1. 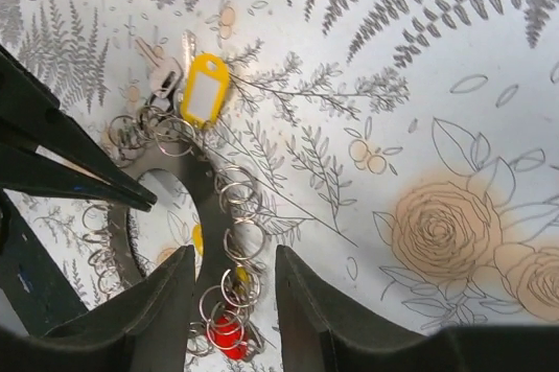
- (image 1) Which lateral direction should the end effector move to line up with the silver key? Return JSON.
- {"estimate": "left"}
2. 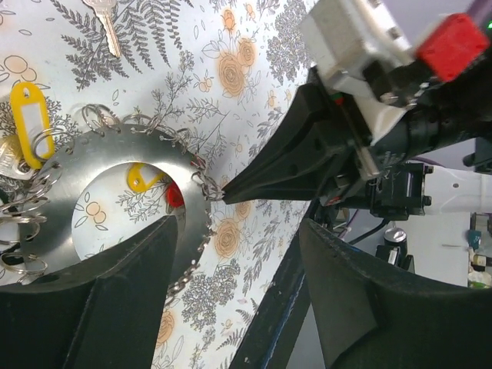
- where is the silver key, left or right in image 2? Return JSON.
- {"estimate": "left"}
